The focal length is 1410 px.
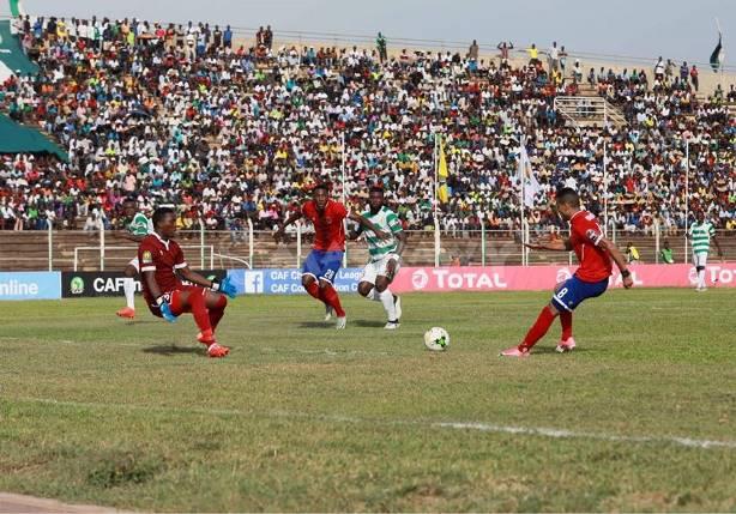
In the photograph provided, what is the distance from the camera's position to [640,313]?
2812 cm

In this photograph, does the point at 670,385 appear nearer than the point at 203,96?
Yes

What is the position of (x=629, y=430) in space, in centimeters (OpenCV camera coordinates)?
(176, 117, 944)

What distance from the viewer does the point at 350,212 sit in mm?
23172

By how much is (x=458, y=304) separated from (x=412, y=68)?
34510 mm

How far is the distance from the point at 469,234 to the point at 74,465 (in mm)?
41437

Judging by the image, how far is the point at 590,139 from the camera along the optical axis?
215 ft

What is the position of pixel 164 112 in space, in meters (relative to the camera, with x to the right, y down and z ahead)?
(-8.30, -5.93, 57.47)

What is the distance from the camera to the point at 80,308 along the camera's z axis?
117 ft

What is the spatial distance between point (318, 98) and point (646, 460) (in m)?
54.6

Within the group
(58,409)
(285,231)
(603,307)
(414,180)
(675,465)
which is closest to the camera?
(675,465)

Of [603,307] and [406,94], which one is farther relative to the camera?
[406,94]

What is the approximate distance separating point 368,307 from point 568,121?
36.7 meters

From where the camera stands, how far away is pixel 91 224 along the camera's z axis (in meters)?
46.2

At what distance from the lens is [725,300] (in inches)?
1390

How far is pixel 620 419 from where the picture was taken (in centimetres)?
998

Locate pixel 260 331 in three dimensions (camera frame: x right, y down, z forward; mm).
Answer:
(-1744, 1208, 22859)

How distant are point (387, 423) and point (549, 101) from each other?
6008 cm

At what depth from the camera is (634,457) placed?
27.6 feet

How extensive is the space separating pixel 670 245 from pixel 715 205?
23.8ft

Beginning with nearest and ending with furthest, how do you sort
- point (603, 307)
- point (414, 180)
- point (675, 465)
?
point (675, 465) < point (603, 307) < point (414, 180)

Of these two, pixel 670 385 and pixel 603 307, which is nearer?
pixel 670 385

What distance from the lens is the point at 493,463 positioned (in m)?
8.45
